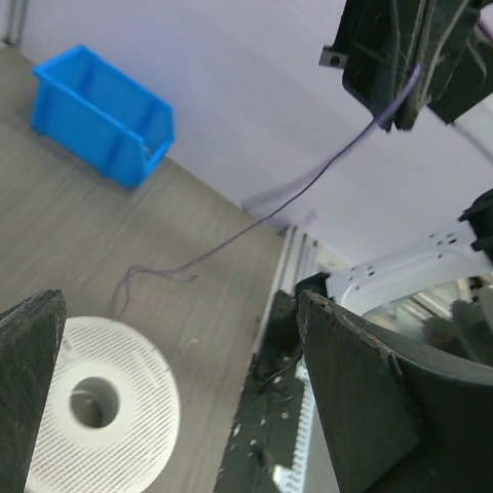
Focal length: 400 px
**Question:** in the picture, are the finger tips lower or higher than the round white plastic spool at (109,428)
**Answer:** The finger tips are higher in the picture.

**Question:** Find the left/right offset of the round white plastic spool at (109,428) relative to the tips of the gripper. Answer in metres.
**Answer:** Estimate: 0.079 metres left.

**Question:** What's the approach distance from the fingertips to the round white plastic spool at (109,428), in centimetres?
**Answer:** Around 4.2 centimetres forward.

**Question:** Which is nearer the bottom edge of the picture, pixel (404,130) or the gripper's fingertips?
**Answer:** The gripper's fingertips are closer to the bottom edge than pixel (404,130).

